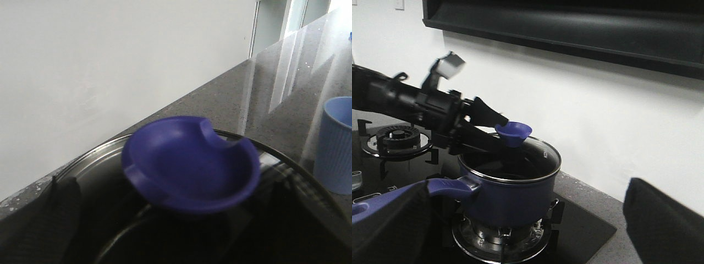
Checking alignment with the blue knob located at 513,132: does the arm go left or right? left
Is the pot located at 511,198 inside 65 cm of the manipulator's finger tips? yes
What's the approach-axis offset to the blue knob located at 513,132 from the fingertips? 29.8 cm
